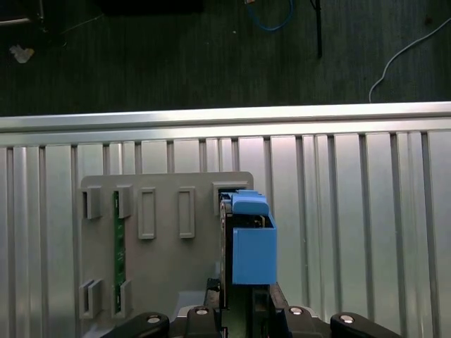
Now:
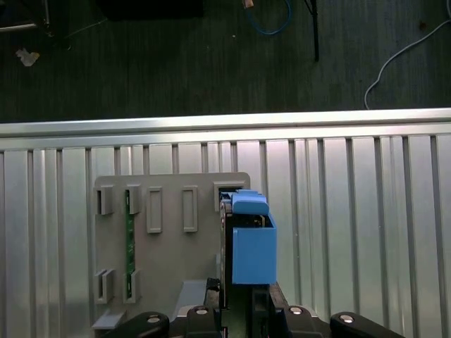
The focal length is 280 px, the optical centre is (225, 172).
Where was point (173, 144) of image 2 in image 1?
[167, 141]
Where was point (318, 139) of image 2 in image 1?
[329, 135]
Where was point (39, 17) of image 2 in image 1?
[32, 12]
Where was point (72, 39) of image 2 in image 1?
[67, 35]
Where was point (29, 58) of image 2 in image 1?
[23, 55]
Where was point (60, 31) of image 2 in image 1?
[55, 27]
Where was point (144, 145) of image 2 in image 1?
[136, 141]
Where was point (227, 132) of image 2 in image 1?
[227, 128]
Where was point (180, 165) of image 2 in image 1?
[176, 164]
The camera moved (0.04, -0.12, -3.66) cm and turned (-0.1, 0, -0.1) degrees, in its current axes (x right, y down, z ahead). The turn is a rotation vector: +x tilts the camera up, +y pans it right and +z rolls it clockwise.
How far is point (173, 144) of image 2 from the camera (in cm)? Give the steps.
Match in image 1: (167, 141)
Lens distortion: small
Corrected for the turn = (167, 141) rotated by (0.1, 0, 0.1) degrees = (167, 140)
Parallax in x = 167 - 173 = -6 px, too small to triangulate
Depth ≈ 38.0 cm
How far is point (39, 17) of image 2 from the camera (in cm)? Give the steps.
Match in image 1: (32, 12)
Lens distortion: small
Corrected for the turn = (32, 12) rotated by (0.1, 0, 0.1) degrees = (32, 11)
Parallax in x = 32 - 39 = -7 px, too small to triangulate
Depth ≈ 101.7 cm
